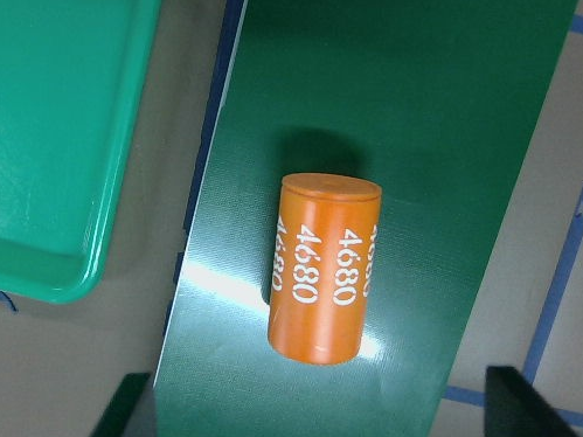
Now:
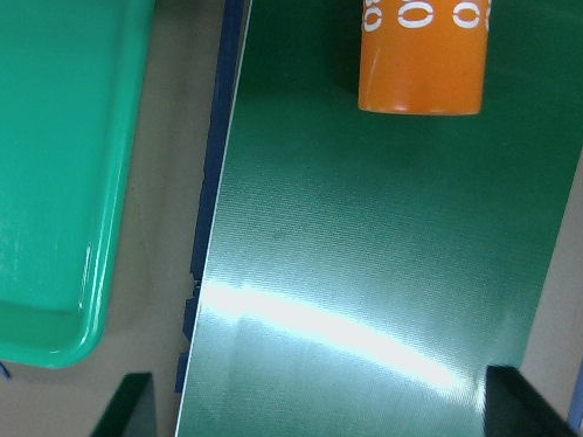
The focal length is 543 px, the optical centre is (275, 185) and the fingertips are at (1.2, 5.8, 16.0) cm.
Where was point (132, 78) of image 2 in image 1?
[143, 41]
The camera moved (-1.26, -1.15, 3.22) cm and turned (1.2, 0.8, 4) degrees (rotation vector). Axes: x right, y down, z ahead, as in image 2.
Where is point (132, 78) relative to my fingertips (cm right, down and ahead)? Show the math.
Same point in image 1: (143, 41)
Lens distortion: small, but there's too little parallax to triangulate reliably
Estimated depth ~ 27.0 cm
Right of the camera = (x - centre x) * depth / focal length = (132 - 275) * 27.0 / 543 = -7.1 cm
Down from the camera = (y - centre y) * depth / focal length = (78 - 185) * 27.0 / 543 = -5.3 cm
From the fingertips = (right, down, depth) - fingertips = (-7.1, -5.3, 27.0) - (1.2, 5.8, 16.0) = (-8.3, -11.1, 11.0) cm
Between the fingers? no
